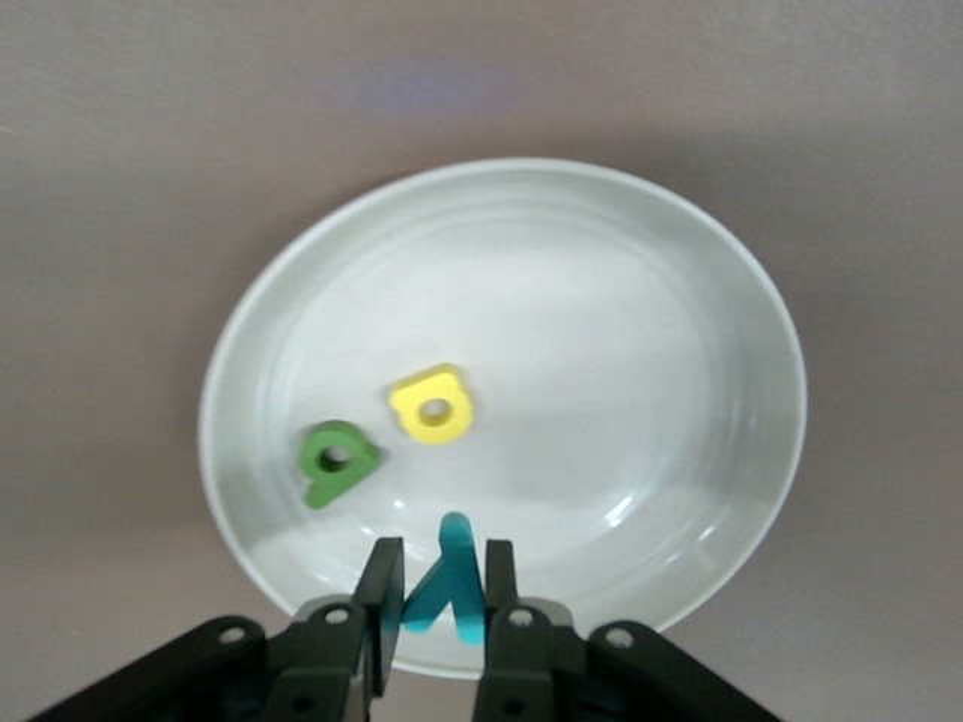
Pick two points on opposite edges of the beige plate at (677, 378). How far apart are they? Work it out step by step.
True size ≈ 19.0 cm
Opposite edges: (208, 372), (805, 412)
Size in the image = √((805 − 208)² + (412 − 372)²) = 598 px
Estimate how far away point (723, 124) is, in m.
0.18
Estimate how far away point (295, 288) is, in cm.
16.7
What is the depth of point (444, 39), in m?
0.16
